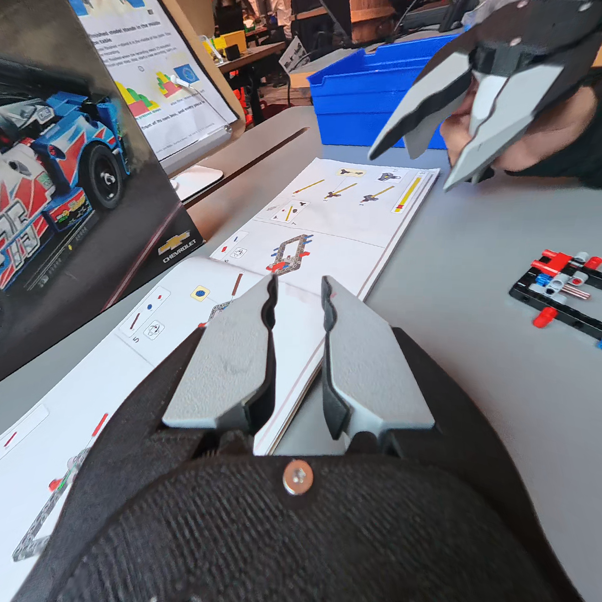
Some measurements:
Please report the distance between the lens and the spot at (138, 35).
About 34.0 cm.

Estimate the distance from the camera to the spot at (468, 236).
About 25.4 cm.

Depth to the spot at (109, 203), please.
About 24.4 cm.

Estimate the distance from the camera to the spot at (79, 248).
About 24.1 cm.

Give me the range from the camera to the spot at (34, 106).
About 18.7 cm.

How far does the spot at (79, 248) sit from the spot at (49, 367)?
About 11.7 cm.

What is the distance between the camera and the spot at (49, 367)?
About 23.8 cm.

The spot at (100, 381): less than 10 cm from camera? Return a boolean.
False

